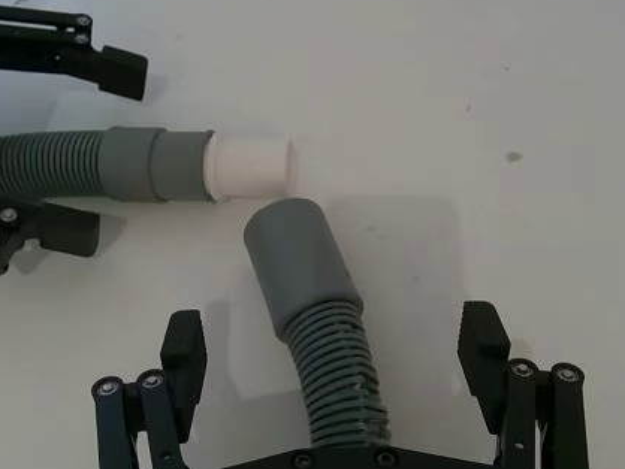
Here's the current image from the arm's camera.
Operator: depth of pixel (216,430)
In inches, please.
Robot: Roughly 6.5 inches from the viewpoint.
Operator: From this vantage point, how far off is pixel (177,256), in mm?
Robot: 194 millimetres, roughly.
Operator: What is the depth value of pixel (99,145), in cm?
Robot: Approximately 18.9 centimetres.
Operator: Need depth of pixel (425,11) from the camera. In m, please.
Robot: Around 0.240 metres.
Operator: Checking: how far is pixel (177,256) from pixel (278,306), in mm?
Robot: That's roughly 59 millimetres.
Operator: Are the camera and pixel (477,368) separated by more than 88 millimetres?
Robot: yes
